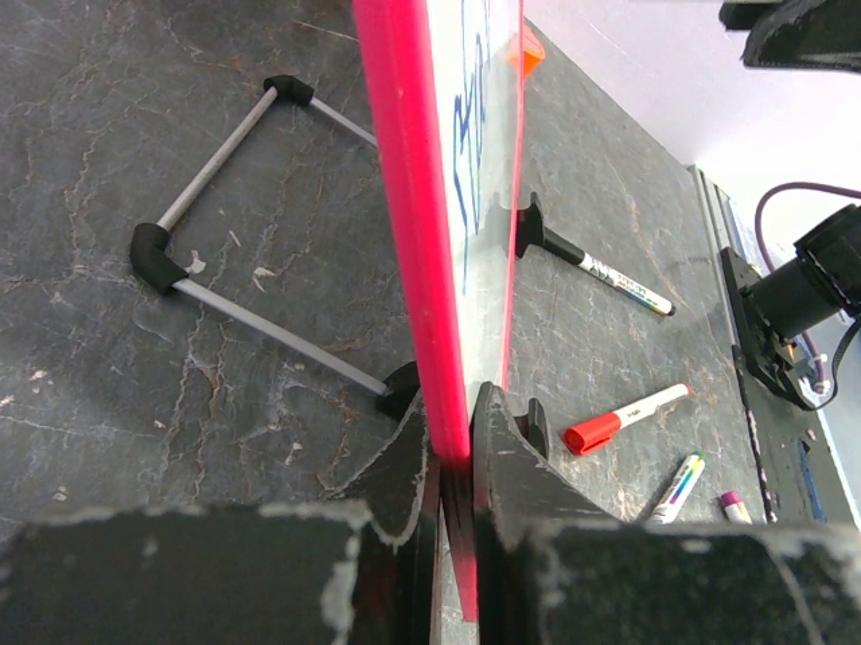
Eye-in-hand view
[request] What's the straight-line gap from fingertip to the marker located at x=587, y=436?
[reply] 14.7 centimeters
